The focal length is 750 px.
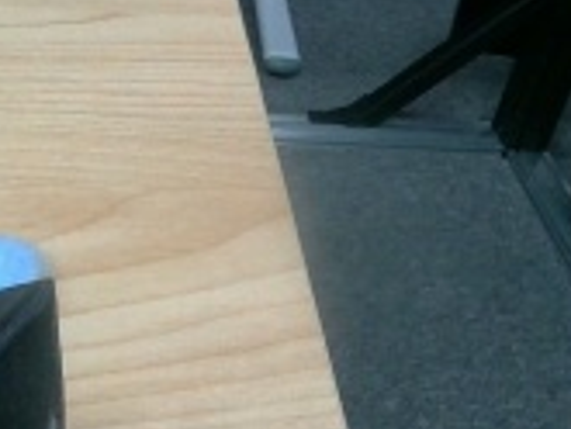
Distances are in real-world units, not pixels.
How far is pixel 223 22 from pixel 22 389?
203mm

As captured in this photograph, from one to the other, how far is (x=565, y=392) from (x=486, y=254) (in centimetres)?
25.8

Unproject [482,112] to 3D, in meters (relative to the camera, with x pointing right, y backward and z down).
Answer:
(0.370, -1.438, -0.189)

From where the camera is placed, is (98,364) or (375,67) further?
(375,67)

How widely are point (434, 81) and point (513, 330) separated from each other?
18.39 inches

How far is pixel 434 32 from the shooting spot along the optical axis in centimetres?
166.7

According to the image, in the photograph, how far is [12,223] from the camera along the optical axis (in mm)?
175

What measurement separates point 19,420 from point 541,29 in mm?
1283

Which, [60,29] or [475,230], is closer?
[60,29]

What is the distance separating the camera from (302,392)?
0.148 meters

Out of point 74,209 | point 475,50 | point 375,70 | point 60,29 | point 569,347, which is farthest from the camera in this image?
point 375,70

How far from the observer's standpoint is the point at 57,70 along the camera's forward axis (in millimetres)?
229

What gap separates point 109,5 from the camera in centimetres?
26.6

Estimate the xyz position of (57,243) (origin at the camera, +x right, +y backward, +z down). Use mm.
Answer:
(-52, -172, 7)

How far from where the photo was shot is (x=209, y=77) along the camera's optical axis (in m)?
0.237

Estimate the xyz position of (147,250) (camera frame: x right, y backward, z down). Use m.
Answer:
(-0.032, -0.174, 0.009)

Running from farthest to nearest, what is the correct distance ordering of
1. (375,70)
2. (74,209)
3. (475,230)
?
1. (375,70)
2. (475,230)
3. (74,209)

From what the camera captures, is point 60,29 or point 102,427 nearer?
point 102,427

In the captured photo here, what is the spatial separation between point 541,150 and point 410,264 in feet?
1.359

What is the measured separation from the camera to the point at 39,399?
0.087 meters

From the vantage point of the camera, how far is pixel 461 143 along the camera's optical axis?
1.351 m

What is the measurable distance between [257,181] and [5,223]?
2.51 inches

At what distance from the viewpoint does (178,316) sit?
0.159 meters
